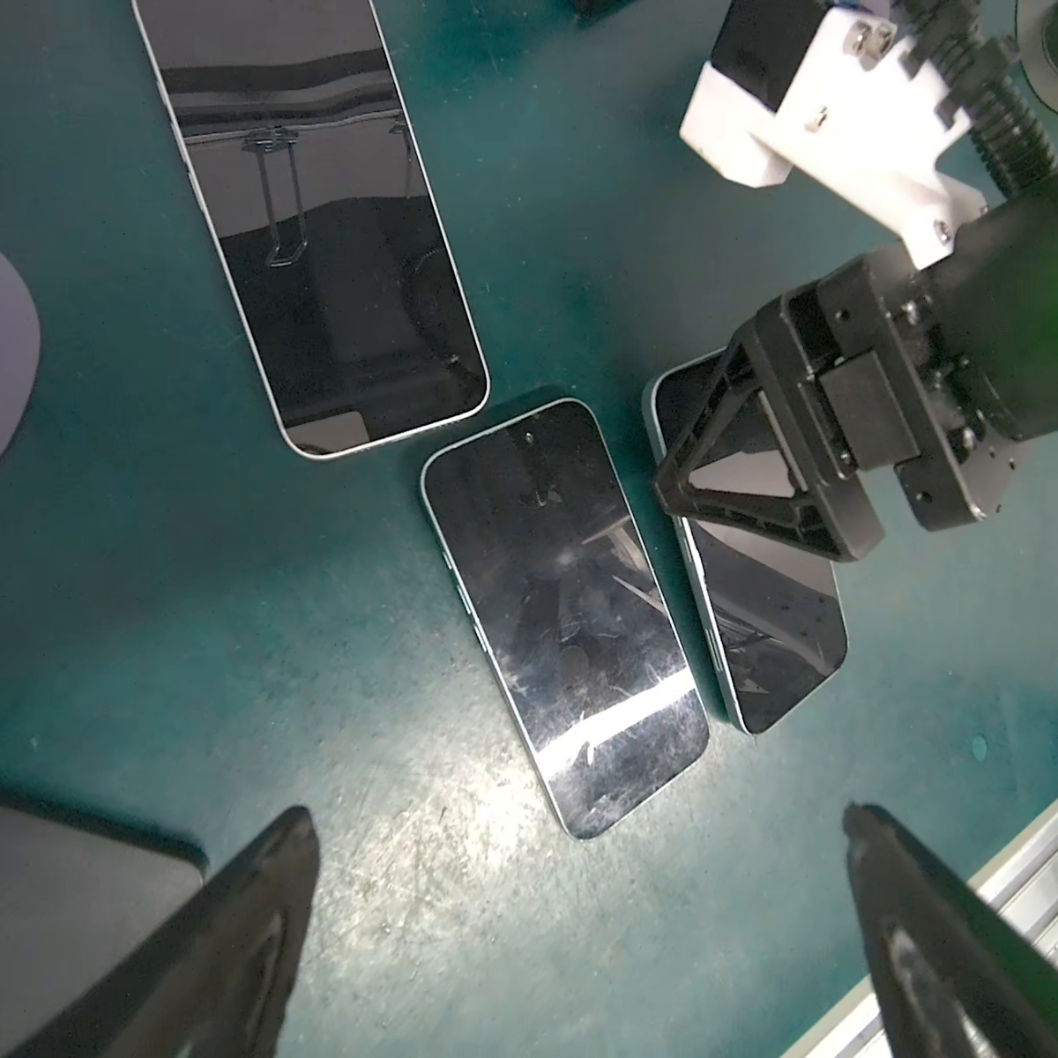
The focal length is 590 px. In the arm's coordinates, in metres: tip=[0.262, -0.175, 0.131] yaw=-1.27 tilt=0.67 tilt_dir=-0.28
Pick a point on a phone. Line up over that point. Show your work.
Phone: at (522, 490)
Spot straight below the gripper: (432, 692)
Error right in the image: about 0.030 m
Error up in the image: about 0.066 m
Image right, in the arm's axes = (cos(yaw), sin(yaw)) = (cos(-1.27), sin(-1.27)) = (0.296, -0.955)
Image up, in the arm's axes = (-sin(yaw), cos(yaw)) = (0.955, 0.296)
Move = error right * image right + error up * image up = 0.030 * (0.296, -0.955) + 0.066 * (0.955, 0.296) = (0.072, -0.009) m
Goal = tip + move = (0.262, -0.175) + (0.072, -0.009) = (0.334, -0.184) m
Distance to move = sqrt(0.072^2 + (-0.009)^2) = 0.073 m
Lined up to begin with (within 0.02 m)? 0.073 >= 0.02, so no
